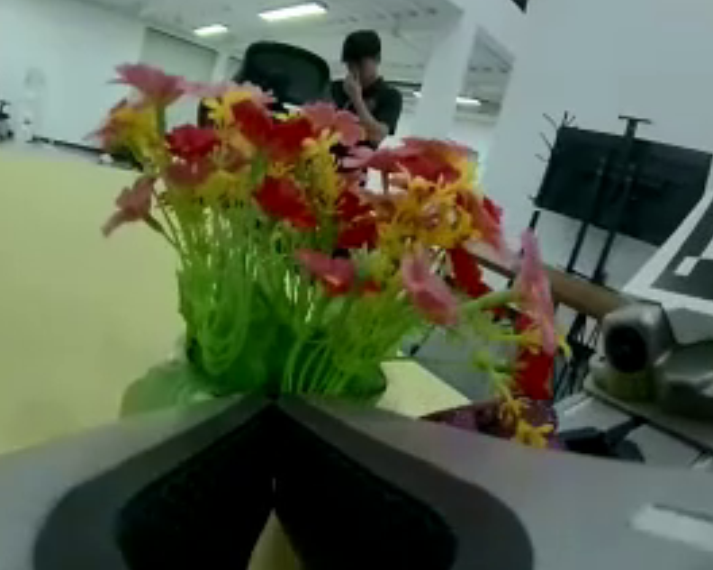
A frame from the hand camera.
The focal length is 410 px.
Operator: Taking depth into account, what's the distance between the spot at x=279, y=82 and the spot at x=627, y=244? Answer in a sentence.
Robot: A straight line from the spot at x=279, y=82 to the spot at x=627, y=244 would be 9 ft long.
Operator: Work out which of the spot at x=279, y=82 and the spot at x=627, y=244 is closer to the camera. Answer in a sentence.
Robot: Of the spot at x=627, y=244 and the spot at x=279, y=82, the one nearer the lens is the spot at x=279, y=82.
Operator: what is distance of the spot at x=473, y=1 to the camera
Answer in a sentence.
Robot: The distance between the camera and the spot at x=473, y=1 comes out to 9 ft.
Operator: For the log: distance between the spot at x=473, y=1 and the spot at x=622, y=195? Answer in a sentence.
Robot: Taking depth into account, the spot at x=473, y=1 and the spot at x=622, y=195 are 6 ft apart.
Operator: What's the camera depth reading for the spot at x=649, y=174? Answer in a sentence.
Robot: The camera sees the spot at x=649, y=174 at a depth of 8 ft.
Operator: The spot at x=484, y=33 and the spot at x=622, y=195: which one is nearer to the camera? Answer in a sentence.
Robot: Of the spot at x=484, y=33 and the spot at x=622, y=195, the shallower in depth is the spot at x=622, y=195.
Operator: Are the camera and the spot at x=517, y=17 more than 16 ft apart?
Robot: no
